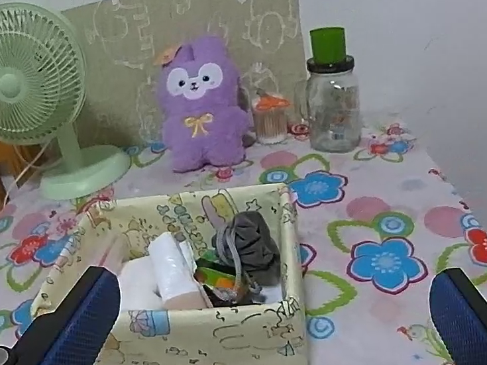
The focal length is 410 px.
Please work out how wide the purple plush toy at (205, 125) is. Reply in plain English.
Just about 12.3 centimetres.
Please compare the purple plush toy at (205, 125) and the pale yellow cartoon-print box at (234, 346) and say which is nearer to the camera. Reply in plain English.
The pale yellow cartoon-print box, it seems.
